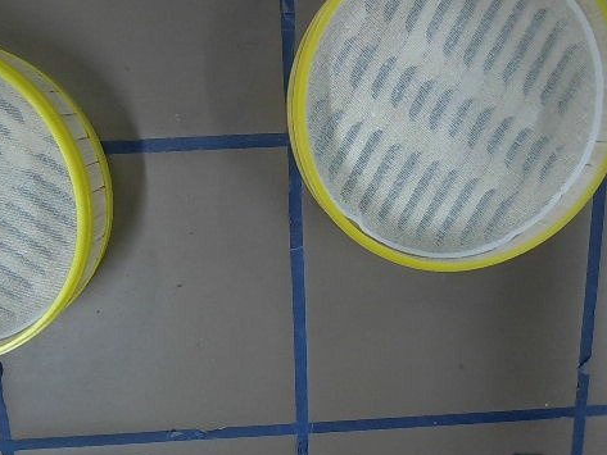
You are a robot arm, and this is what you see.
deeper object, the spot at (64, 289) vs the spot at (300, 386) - the spot at (300, 386)
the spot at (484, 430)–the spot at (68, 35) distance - 452 mm
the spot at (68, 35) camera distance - 424 mm
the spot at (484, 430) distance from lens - 506 mm
